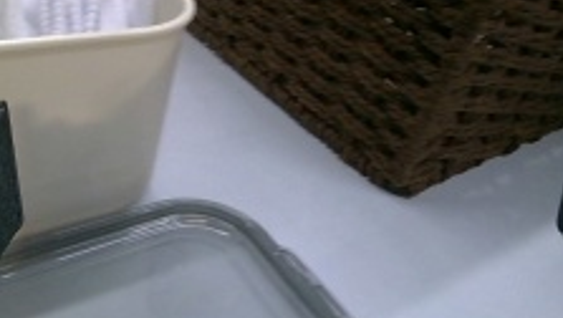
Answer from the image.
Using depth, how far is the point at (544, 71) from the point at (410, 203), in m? I'd say 0.097 metres.
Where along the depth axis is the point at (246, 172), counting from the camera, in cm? About 23.2 centimetres.
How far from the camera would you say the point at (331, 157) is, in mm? Roughly 253 millimetres.
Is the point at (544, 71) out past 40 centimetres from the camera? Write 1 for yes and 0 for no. 0
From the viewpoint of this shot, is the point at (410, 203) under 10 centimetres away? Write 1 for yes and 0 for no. 0
